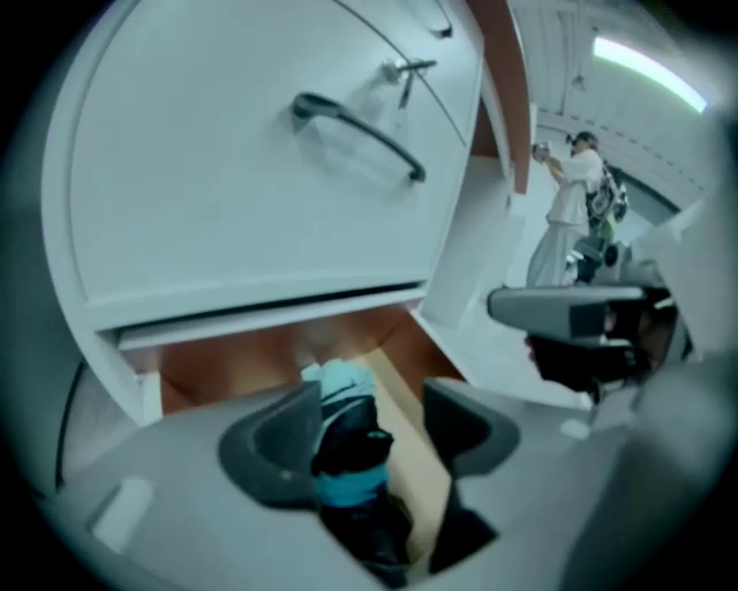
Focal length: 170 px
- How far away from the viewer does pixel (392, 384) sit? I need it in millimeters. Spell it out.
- two hundred sixty-one millimetres
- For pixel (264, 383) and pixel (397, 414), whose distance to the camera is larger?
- pixel (397, 414)
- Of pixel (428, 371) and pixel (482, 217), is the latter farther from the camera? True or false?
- true
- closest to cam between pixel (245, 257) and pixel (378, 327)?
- pixel (245, 257)
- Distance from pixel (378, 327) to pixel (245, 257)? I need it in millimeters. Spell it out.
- one hundred seventy-two millimetres
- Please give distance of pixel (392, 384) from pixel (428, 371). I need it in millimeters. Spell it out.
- sixty-five millimetres
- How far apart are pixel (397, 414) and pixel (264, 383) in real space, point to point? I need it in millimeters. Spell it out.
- one hundred eighty-seven millimetres
